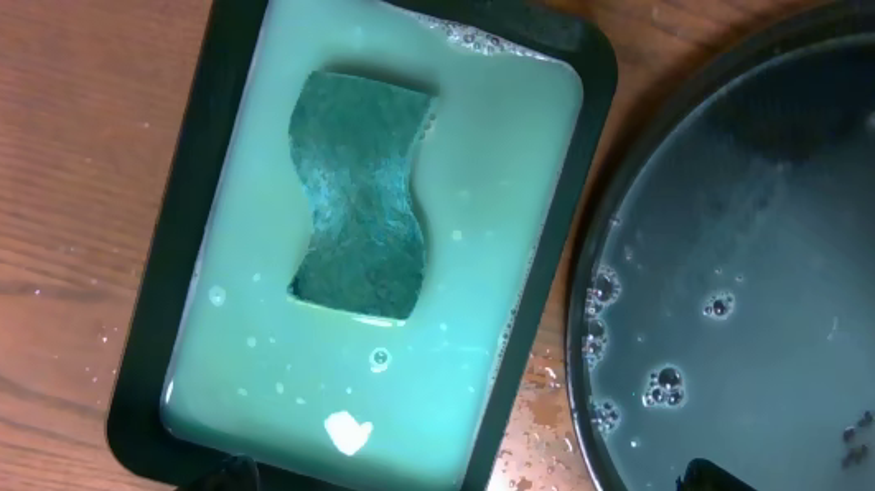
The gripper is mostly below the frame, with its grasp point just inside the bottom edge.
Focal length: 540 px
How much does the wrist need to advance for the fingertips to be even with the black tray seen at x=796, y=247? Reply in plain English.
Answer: Ignoring sideways offset, the black tray seen at x=796, y=247 is ahead of the fingertips along the gripper's axis by 20.8 cm.
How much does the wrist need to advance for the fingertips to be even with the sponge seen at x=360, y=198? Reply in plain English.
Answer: Ignoring sideways offset, the sponge seen at x=360, y=198 is ahead of the fingertips along the gripper's axis by 18.4 cm.
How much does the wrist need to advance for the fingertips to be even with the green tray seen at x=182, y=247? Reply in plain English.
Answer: Ignoring sideways offset, the green tray seen at x=182, y=247 is ahead of the fingertips along the gripper's axis by 18.4 cm.
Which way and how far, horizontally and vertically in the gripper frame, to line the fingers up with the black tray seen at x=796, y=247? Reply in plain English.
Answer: To center the black tray seen at x=796, y=247 on the tool axis, the gripper moves 18.2 cm to the right and 3.3 cm down.
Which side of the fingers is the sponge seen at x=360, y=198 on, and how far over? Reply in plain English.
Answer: The side offset from the fingertips to the sponge seen at x=360, y=198 works out to 5.3 cm to the left.
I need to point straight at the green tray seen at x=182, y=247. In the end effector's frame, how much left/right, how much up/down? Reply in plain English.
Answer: The sideways and vertical offset from the gripper's axis to the green tray seen at x=182, y=247 is 14.7 cm to the left and 2.5 cm down.
